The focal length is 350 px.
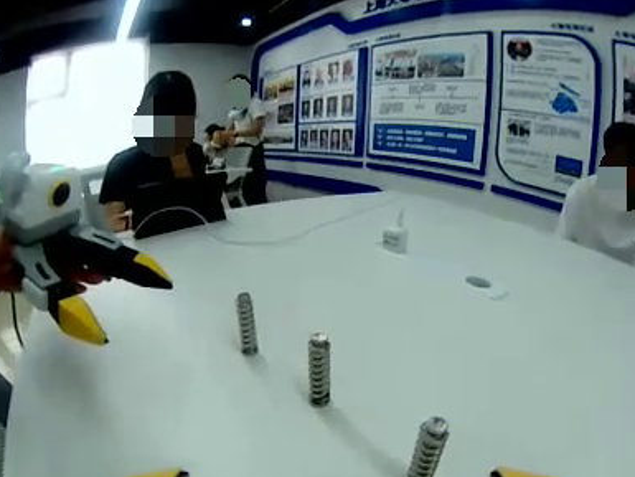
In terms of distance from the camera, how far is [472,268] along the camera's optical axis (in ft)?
1.75

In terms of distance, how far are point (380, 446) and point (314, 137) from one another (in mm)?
3745

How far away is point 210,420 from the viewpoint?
0.724 ft

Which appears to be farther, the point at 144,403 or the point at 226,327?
the point at 226,327

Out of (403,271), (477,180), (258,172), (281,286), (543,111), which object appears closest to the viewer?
(281,286)

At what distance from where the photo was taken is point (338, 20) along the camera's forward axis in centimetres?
308.3

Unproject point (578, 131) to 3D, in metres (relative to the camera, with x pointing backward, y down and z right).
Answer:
(-1.549, -0.724, 1.470)

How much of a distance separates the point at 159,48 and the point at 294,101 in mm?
2062

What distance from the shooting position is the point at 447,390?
251 mm

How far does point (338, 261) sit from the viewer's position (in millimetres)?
544

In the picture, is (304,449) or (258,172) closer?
(304,449)

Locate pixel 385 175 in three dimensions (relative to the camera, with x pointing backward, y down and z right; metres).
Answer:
(-2.971, -0.559, 0.576)

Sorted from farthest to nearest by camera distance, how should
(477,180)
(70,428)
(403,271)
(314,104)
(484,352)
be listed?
(314,104) > (477,180) > (403,271) > (484,352) > (70,428)

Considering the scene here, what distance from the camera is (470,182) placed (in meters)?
2.27

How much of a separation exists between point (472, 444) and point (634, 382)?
23.5 cm

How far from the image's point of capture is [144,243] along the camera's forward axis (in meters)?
0.68

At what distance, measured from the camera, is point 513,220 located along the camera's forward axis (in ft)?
6.68

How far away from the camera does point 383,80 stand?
2.76 metres

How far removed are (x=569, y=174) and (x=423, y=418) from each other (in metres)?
2.08

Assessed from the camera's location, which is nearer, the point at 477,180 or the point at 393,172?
the point at 477,180

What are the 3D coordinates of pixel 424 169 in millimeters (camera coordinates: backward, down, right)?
(-2598, -565, 817)

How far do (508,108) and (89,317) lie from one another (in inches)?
93.60

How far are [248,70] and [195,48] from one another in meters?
0.89
